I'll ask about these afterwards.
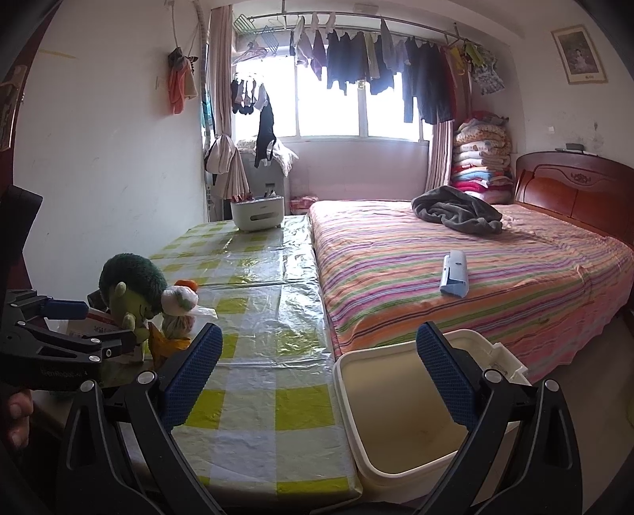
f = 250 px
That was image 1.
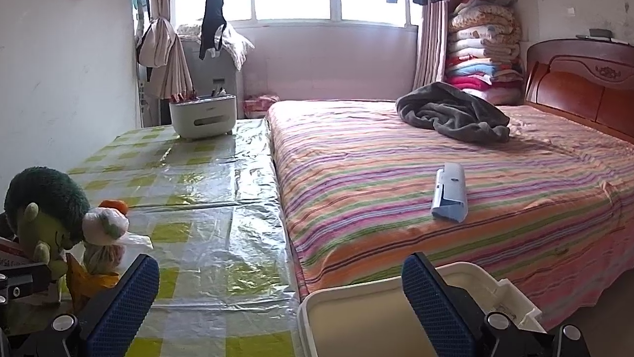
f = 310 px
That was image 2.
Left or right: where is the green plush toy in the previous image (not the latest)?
left
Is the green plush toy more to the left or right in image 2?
left
